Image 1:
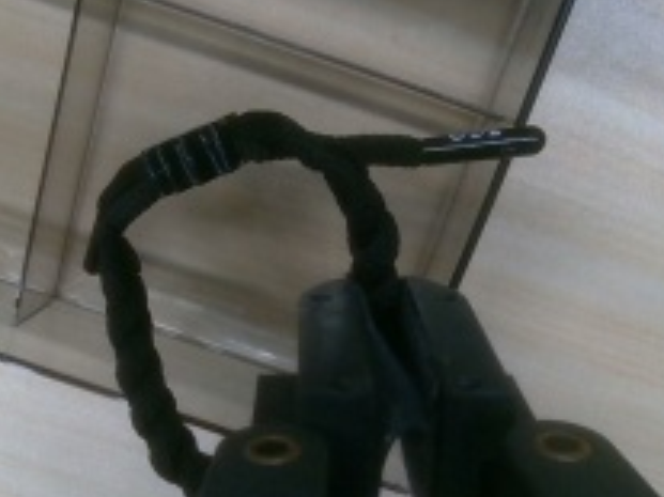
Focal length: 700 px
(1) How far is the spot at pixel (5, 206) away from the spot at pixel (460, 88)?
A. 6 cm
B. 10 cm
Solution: B
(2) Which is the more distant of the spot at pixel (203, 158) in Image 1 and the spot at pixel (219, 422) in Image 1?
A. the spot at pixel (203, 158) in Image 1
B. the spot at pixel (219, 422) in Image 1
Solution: B
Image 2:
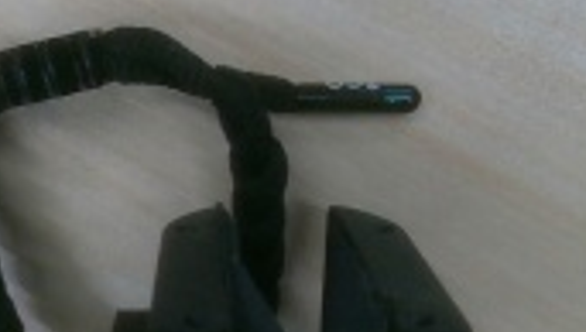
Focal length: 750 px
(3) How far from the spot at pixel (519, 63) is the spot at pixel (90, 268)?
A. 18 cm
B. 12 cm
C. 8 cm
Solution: C
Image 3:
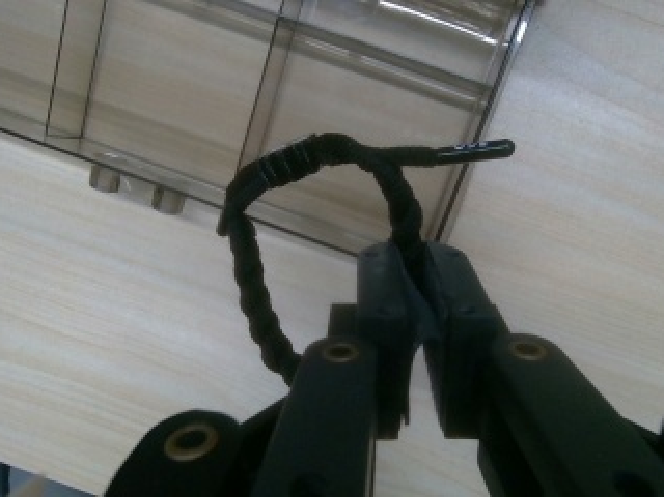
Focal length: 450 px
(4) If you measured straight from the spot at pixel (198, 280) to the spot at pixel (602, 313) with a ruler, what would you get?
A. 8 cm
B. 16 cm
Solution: B
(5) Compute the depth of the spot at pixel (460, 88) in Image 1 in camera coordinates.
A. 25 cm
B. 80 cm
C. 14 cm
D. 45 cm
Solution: C
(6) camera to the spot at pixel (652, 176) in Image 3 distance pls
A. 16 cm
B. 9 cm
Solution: A
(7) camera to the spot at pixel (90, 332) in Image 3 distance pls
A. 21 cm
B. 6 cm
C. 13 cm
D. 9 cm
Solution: A
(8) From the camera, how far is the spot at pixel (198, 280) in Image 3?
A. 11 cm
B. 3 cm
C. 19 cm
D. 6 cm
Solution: C
